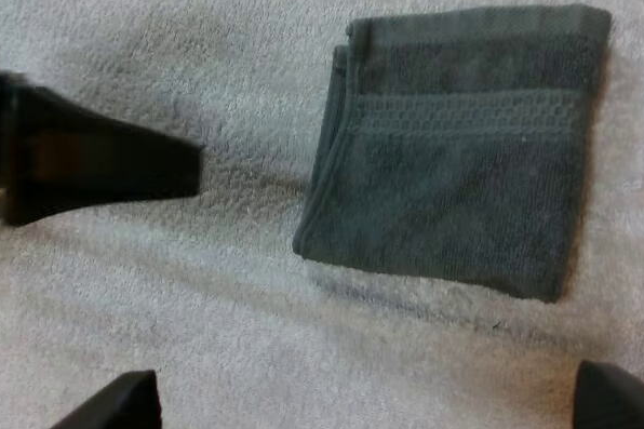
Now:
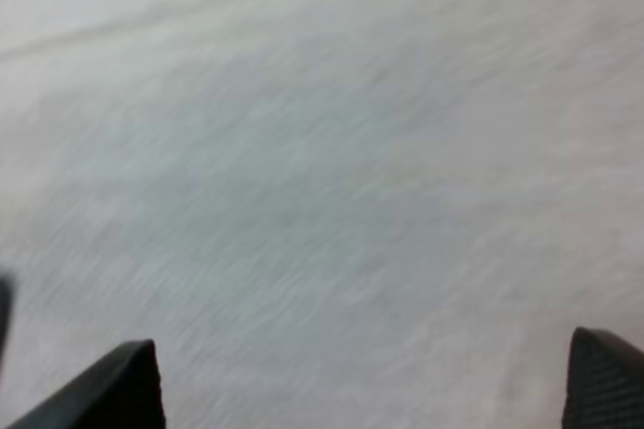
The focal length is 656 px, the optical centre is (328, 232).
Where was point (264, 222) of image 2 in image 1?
out of view
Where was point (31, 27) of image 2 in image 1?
out of view
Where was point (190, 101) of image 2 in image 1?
out of view
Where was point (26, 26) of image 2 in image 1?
out of view
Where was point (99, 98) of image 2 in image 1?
out of view
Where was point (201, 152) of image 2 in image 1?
out of view
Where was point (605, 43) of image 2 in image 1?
out of view
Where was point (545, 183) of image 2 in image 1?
out of view
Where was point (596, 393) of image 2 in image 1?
on the gripper
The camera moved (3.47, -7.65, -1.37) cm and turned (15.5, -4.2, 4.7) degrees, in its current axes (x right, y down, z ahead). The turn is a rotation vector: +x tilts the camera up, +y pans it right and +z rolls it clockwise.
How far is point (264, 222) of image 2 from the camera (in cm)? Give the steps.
Same point in image 1: out of view, so can't triangulate
Estimated depth ≈ 48.9 cm
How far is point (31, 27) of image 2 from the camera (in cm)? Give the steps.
Same point in image 1: out of view, so can't triangulate
Estimated depth ≈ 71.9 cm
